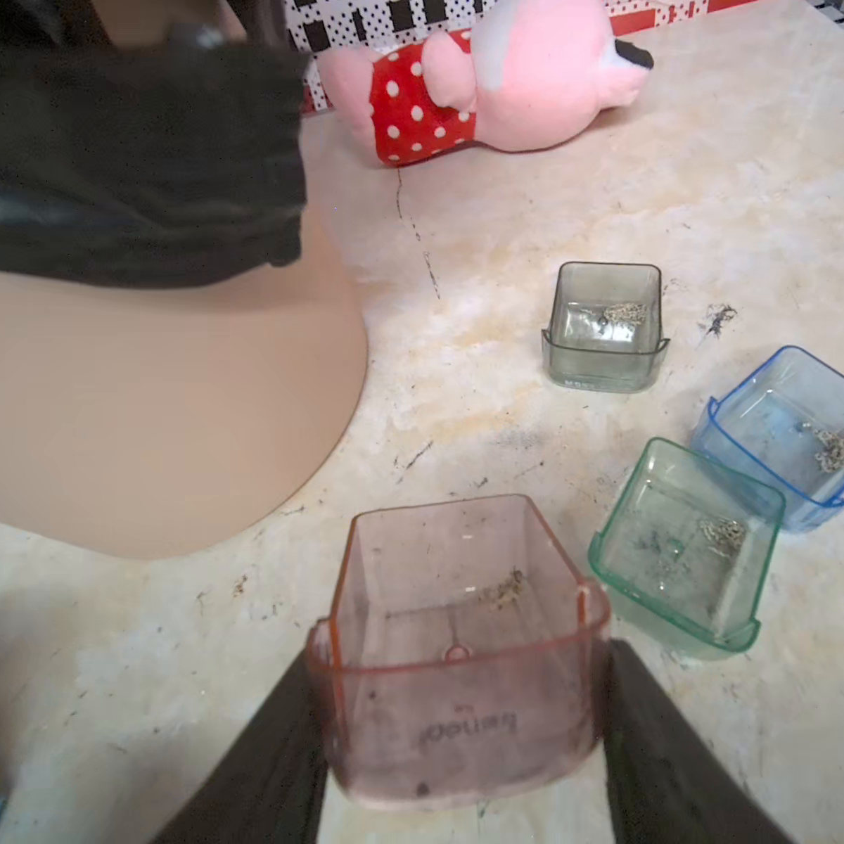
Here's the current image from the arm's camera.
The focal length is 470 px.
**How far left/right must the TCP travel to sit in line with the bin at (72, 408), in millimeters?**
119 mm left

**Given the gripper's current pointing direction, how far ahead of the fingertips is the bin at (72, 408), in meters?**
0.065 m

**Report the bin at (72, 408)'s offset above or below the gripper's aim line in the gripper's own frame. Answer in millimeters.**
26 mm up

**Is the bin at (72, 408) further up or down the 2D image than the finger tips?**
up

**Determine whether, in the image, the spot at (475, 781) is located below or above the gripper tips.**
below

